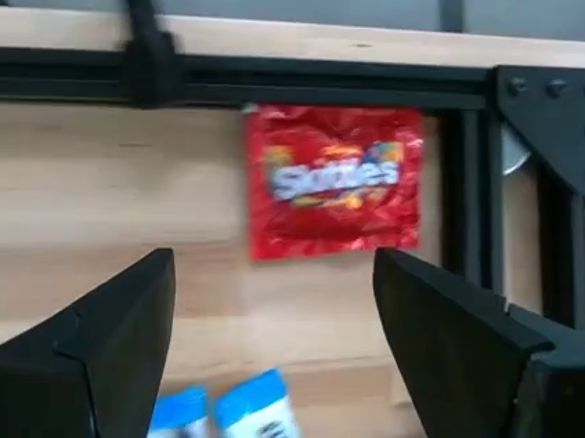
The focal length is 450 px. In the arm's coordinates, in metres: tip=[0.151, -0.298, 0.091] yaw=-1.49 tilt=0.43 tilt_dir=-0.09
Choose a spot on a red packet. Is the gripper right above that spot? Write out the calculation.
Red packet: at (335, 178)
Going straight down, the gripper lands at: (242, 242)
Offset right in the picture ~ 0.043 m
Offset up in the picture ~ 0.031 m
Picture right, in the arm's axes = (cos(yaw), sin(yaw)) = (cos(-1.49), sin(-1.49)) = (0.081, -0.997)
Picture up, in the arm's axes = (-sin(yaw), cos(yaw)) = (0.997, 0.081)
Move = offset right * picture right + offset up * picture up = 0.043 * (0.081, -0.997) + 0.031 * (0.997, 0.081) = (0.034, -0.040) m
New position = tip + move = (0.151, -0.298) + (0.034, -0.040) = (0.185, -0.338) m
Distance to move = sqrt(0.034**2 + (-0.040)**2) = 0.052 m
Lined up (within 0.02 m)? 0.052 >= 0.02, so no
